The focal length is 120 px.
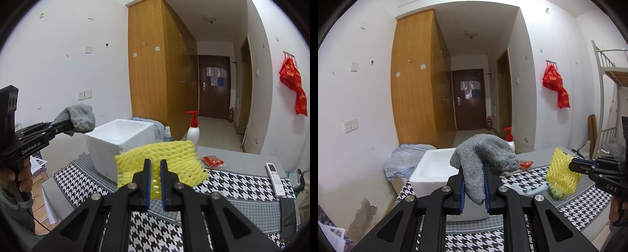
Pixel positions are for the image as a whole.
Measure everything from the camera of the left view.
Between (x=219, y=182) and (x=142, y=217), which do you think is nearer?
(x=142, y=217)

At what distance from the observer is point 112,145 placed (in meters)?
0.278

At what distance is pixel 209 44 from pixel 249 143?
10.475ft

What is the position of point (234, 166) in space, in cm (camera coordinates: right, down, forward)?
(30.9, 13.5, 37.6)

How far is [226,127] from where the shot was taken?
2.774 meters

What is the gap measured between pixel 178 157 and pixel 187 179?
0.030 meters

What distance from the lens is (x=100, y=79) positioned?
46.63 inches

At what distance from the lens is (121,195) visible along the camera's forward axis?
64 mm

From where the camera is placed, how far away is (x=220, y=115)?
337.7 cm

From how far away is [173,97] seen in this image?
5.448ft

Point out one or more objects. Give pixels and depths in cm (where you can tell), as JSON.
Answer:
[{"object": "yellow foam net", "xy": [160, 156]}, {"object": "counter", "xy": [242, 184], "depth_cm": 28.5}]

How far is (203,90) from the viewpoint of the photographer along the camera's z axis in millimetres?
3382

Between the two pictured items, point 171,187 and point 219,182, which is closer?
point 171,187

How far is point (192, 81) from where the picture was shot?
8.870 ft

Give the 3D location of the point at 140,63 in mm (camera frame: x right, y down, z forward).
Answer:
(-204, -946, 1435)

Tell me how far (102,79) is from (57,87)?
22.26 inches

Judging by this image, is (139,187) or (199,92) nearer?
(139,187)

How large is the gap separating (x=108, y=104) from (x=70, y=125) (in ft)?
4.353
